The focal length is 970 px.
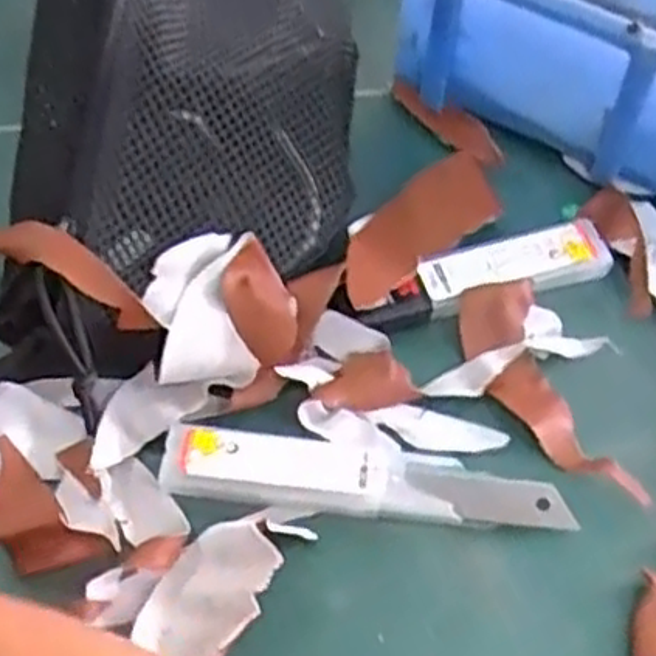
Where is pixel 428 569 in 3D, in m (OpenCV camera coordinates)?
(0.035, 0.085, 0.337)

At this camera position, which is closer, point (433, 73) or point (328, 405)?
point (328, 405)

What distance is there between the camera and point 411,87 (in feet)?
1.549

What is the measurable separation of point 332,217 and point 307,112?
1.85 inches

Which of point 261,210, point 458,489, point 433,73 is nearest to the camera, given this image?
point 458,489

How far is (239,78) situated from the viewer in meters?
0.401

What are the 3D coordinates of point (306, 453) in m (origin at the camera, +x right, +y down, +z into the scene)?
(-0.008, 0.046, 0.351)

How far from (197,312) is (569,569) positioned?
0.535ft

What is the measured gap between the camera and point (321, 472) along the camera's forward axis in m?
0.345

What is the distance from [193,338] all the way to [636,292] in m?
0.185

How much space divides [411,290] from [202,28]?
135mm

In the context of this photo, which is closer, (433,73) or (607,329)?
(607,329)

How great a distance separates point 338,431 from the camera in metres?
0.358

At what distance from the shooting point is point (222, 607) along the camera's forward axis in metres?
0.315

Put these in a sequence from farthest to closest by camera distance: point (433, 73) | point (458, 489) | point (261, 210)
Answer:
point (433, 73) > point (261, 210) > point (458, 489)

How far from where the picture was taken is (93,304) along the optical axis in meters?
0.349

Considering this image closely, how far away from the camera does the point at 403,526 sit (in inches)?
13.54

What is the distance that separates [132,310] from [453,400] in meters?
0.126

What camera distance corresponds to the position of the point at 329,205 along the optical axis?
408mm

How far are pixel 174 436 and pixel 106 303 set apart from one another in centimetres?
5.4

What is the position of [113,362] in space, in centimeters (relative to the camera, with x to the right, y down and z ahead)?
(-8.2, 1.3, 37.0)

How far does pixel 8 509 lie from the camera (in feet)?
1.063
